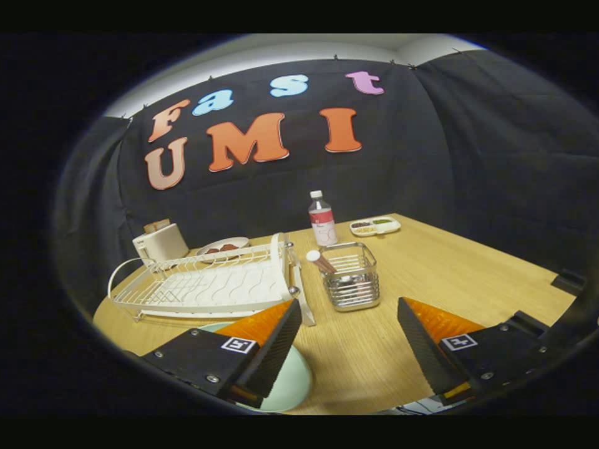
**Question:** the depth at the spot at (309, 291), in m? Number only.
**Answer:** 0.348

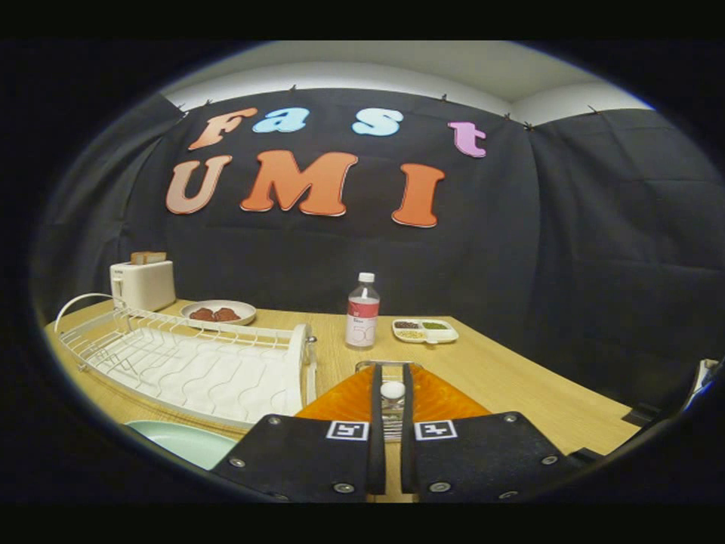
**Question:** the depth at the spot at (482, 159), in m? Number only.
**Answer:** 0.786

